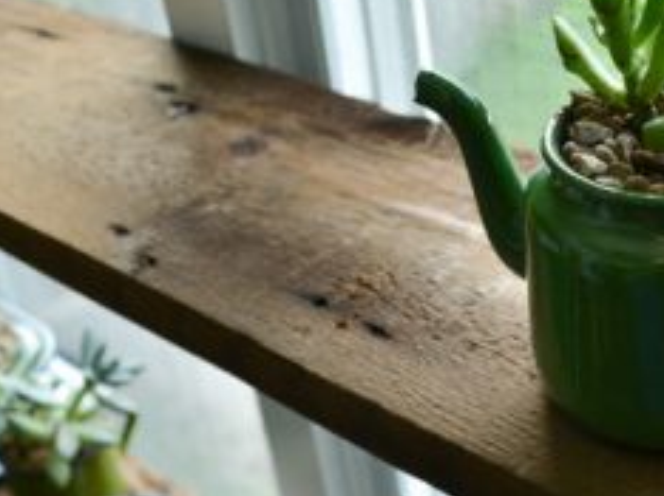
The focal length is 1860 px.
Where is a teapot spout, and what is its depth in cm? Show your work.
Pixel: (483, 165)
Edge pixels: (441, 75), (523, 276)
Apparent size = sqrt((523 - 441)**2 + (276 - 75)**2) = 217 px
Actual size ~ 7.1 cm
Distance from the camera = focal length * actual size / apparent size = 1860 * 7.1 / 217 = 60.9 cm
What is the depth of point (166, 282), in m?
0.681
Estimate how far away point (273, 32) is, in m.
0.828
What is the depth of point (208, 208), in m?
0.730
